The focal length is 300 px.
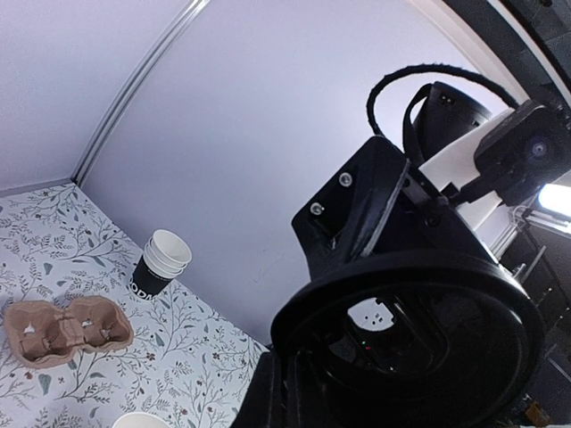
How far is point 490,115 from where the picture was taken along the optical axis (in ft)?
0.573

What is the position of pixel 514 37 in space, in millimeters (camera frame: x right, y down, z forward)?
(1788, -1335, 1612)

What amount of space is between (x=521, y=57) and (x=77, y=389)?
289.6cm

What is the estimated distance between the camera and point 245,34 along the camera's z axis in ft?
2.153

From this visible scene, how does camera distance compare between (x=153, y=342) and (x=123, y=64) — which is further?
(x=123, y=64)

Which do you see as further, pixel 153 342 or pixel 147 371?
pixel 153 342

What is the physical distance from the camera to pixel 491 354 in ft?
0.245

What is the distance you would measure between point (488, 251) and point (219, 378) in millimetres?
564

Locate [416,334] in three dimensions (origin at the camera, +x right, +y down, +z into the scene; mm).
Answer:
(43, 40, 86)

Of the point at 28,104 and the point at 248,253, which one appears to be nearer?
the point at 28,104

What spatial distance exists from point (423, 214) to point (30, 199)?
72.4 cm

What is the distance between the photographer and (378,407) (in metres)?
0.098

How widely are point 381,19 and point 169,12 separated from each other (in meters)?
0.522

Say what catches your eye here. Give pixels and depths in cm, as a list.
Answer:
- lid [401, 340]: 9.0 cm

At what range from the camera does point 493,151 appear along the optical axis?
11.8 centimetres

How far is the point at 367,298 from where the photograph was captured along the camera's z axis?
0.074 meters

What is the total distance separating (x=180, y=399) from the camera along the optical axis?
42.9 cm

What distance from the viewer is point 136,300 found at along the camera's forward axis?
55.3 centimetres
